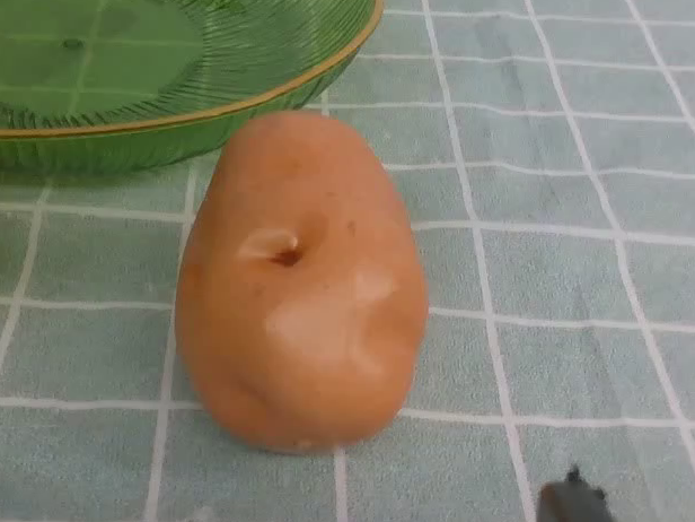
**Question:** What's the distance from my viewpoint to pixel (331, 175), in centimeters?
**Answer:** 25.5

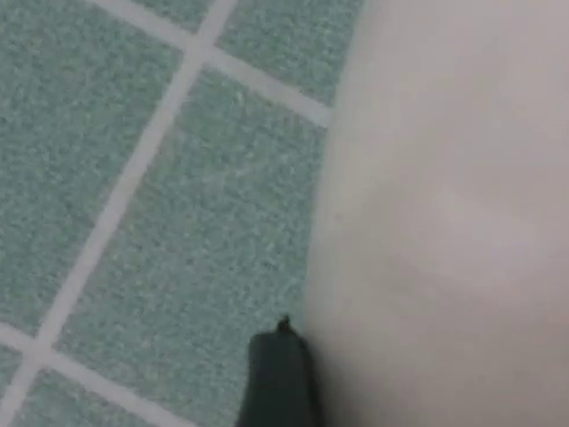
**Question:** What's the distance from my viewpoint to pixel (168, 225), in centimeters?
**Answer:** 14.3

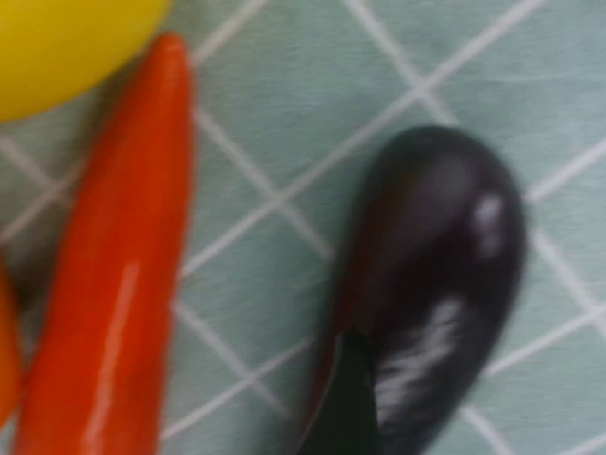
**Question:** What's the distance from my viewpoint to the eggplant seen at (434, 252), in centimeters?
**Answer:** 12.5

